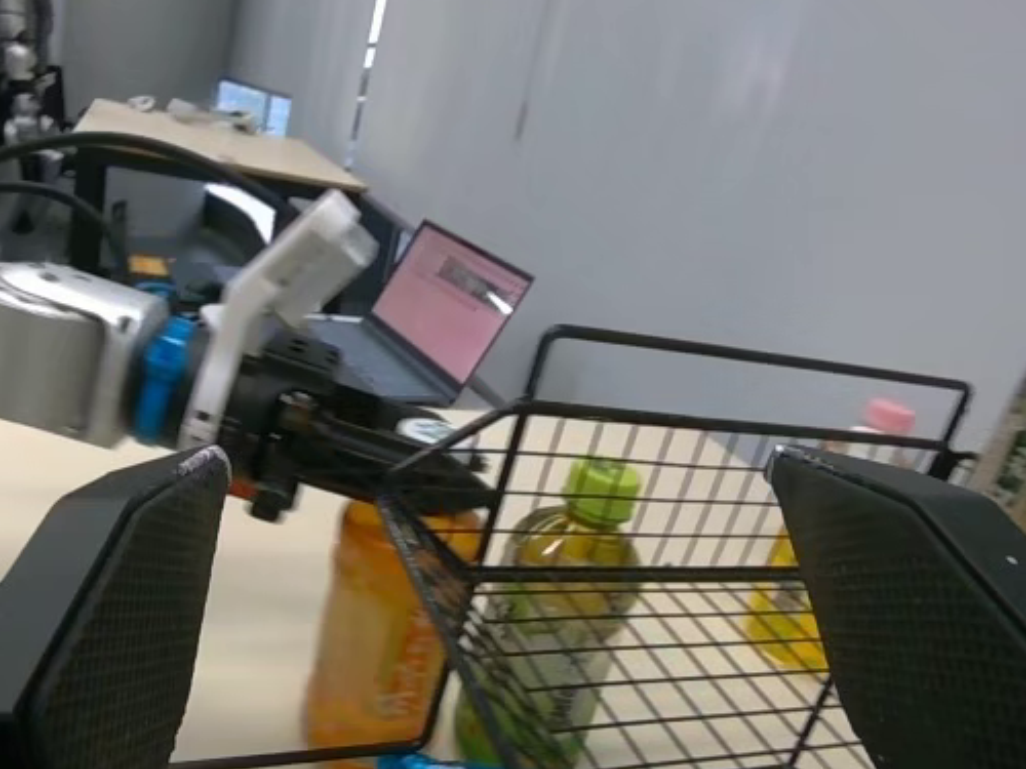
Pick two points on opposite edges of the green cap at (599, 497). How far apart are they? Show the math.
Actual span: about 2.5 cm
Opposite edges: (593, 522), (608, 462)
Apparent span = sqrt((608 - 593)^2 + (522 - 462)^2) = 62 px
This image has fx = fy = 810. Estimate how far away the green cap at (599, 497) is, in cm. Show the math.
Distance = focal length * actual span / apparent span = 810 * 2.5 / 62 = 32.7 cm
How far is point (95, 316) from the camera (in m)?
0.273
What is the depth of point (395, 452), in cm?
29.8
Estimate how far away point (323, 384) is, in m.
0.293
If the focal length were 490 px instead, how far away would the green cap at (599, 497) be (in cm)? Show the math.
Distance = focal length * actual span / apparent span = 490 * 2.5 / 62 = 19.8 cm
